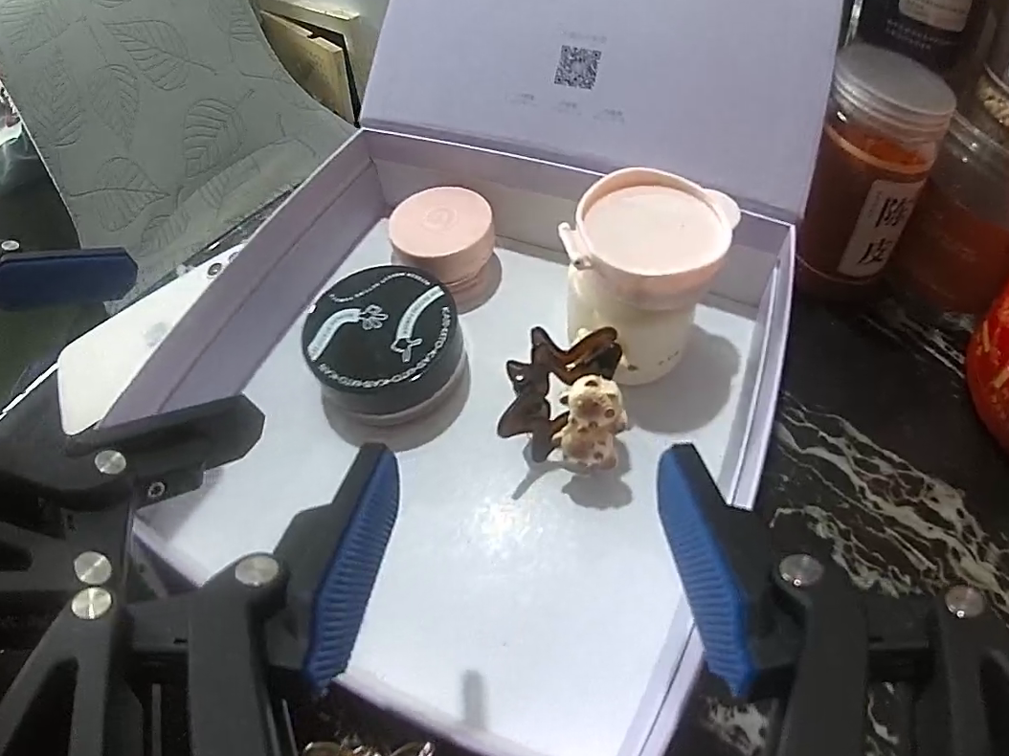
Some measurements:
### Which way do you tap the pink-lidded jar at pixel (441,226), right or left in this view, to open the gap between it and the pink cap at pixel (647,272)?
left

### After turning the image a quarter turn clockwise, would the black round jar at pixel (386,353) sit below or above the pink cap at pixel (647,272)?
above

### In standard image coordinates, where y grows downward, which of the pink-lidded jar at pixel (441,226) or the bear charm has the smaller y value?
the pink-lidded jar

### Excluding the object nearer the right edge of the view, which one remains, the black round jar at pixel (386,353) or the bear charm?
the black round jar

